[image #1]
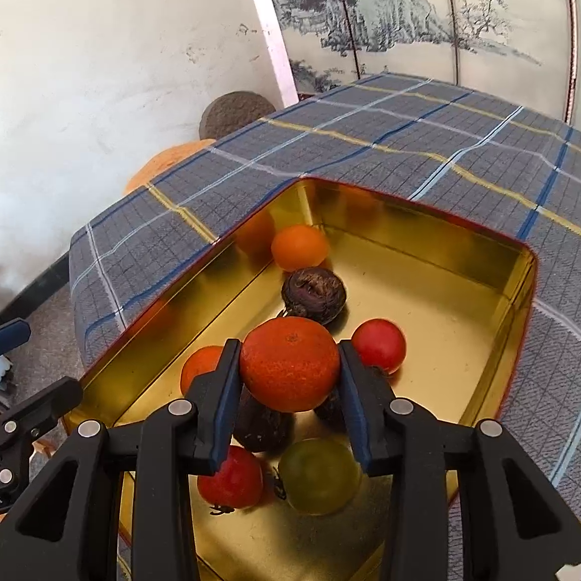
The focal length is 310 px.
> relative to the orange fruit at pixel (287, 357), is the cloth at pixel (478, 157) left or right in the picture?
right
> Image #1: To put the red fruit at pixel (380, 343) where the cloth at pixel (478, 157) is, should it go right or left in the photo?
right
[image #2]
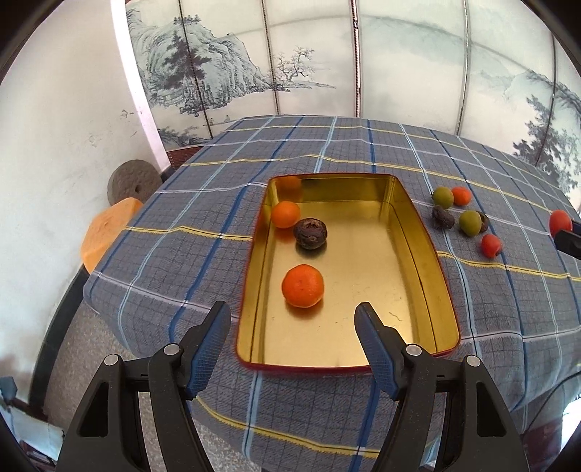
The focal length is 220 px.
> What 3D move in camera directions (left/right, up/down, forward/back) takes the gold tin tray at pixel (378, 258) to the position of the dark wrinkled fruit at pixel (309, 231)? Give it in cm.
left by 8.0 cm / up by 3.0 cm / forward by 0.5 cm
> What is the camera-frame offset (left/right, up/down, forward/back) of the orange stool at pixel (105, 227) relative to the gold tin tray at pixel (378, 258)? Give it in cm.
left by 82.3 cm / up by 8.6 cm / forward by 39.9 cm
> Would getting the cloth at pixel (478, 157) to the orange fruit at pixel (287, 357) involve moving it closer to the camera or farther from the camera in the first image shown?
closer
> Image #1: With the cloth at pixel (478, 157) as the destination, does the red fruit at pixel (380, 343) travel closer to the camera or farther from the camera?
farther
